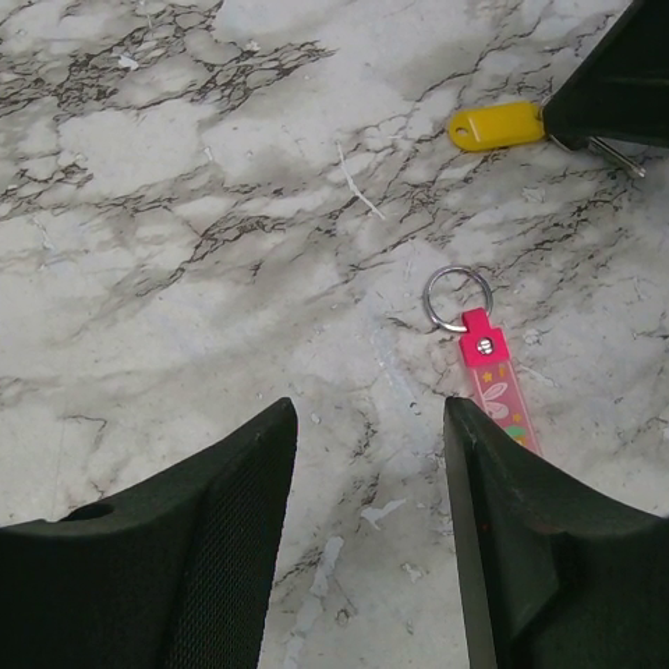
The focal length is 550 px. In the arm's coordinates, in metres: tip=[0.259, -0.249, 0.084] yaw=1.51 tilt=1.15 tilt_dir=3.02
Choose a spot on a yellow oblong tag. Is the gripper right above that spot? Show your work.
Yellow oblong tag: at (485, 128)
Going straight down, the gripper lands at: (353, 435)
Offset right in the image ≈ 0.059 m
Offset up in the image ≈ 0.139 m
Image right, in the arm's axes = (cos(yaw), sin(yaw)) = (cos(1.51), sin(1.51)) = (0.061, 0.998)
Image up, in the arm's axes = (-sin(yaw), cos(yaw)) = (-0.998, 0.061)
Move = offset right × image right + offset up × image up = 0.059 × (0.061, 0.998) + 0.139 × (-0.998, 0.061) = (-0.135, 0.067) m
Target = tip + move = (0.259, -0.249) + (-0.135, 0.067) = (0.124, -0.182) m
Distance to move = √((-0.135)² + 0.067²) = 0.151 m
Lined up (within 0.02 m)? 0.151 ≥ 0.02, so no
